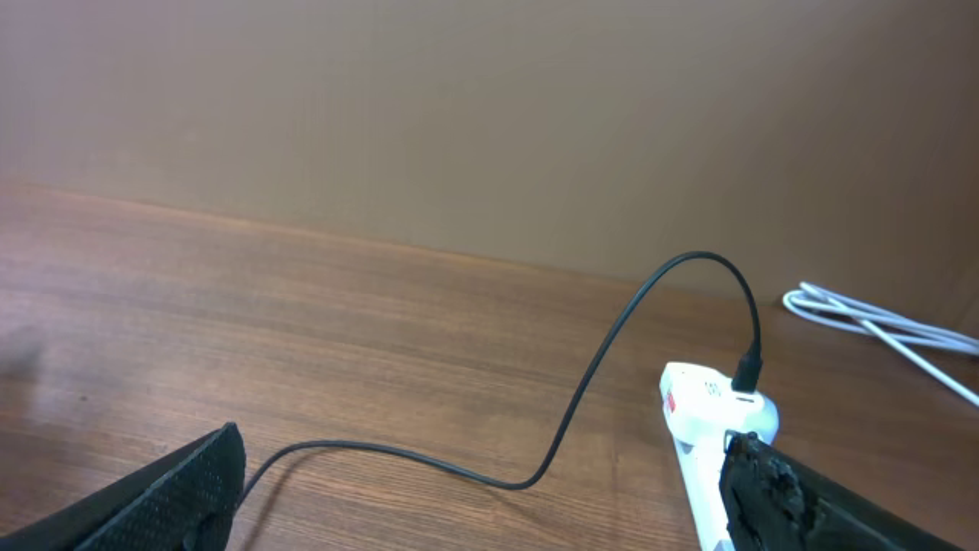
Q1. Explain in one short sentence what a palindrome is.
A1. A palindrome is a word or phrase that reads the same forwards and backwards.

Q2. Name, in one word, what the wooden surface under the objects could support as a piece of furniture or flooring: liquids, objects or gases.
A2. Objects

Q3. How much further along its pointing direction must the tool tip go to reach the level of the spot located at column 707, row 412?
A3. 186mm

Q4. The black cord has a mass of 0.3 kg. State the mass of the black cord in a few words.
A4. 0.3 kg

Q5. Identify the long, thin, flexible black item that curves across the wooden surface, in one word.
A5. Cable

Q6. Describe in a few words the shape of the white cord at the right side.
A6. Loosely looped, with straight strands

